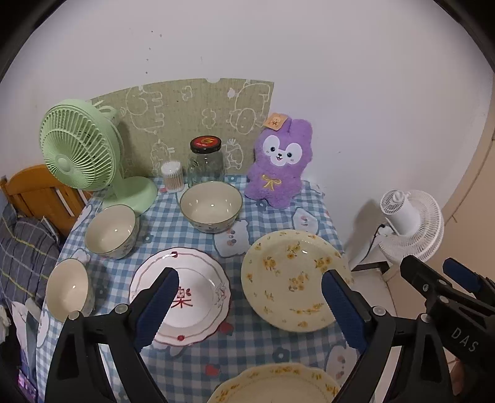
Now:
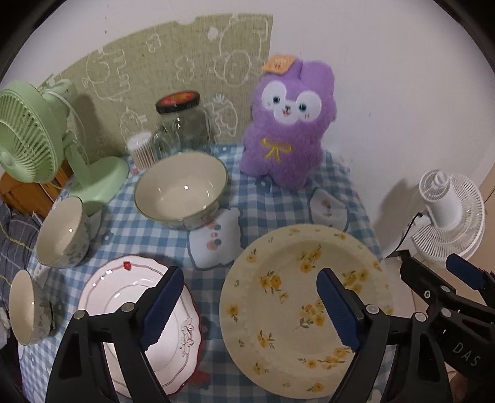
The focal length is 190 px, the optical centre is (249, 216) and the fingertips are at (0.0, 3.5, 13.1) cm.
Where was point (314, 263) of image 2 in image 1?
[295, 253]
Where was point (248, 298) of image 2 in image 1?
[257, 271]
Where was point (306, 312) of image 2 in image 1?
[292, 282]
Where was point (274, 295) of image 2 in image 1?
[271, 271]
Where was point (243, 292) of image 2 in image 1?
[254, 267]
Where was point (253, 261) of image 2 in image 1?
[259, 250]
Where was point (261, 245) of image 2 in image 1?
[263, 241]
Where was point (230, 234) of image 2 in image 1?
[241, 236]
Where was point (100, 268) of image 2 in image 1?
[149, 257]
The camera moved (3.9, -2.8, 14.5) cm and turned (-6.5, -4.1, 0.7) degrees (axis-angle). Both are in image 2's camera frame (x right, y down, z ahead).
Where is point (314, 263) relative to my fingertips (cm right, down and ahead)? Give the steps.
In image 1: (295, 253)
Lens distortion: small
Corrected for the turn = (295, 253) rotated by (6.5, 4.1, -0.7) degrees = (309, 231)
Parallax in y = 231 - 263 = -32 px
Pixels from centre = 231 - 216 = 15 px
Depth = (focal length · move down - pixels from centre · move ahead) / parallax = (190 · (-2.8) - 15 · 14.5) / (-32) = (-532 - 217.5) / (-32) = -749.5 / (-32) = 23.4 cm
Right of the camera ≈ 8.4 cm
Down from the camera ≈ 6.1 cm
From the fingertips = (right, down, depth) - fingertips = (8.4, 6.1, 23.4) - (0.0, 3.5, 13.1) = (8.4, 2.6, 10.3) cm
Between the fingers? no
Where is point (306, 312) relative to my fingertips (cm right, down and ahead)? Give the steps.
In image 1: (292, 282)
Lens distortion: too large to triangulate
Estimated depth ≈ 19.6 cm
Right of the camera ≈ 6.6 cm
Down from the camera ≈ 11.2 cm
From the fingertips = (right, down, depth) - fingertips = (6.6, 11.2, 19.6) - (0.0, 3.5, 13.1) = (6.6, 7.7, 6.5) cm
Between the fingers? no
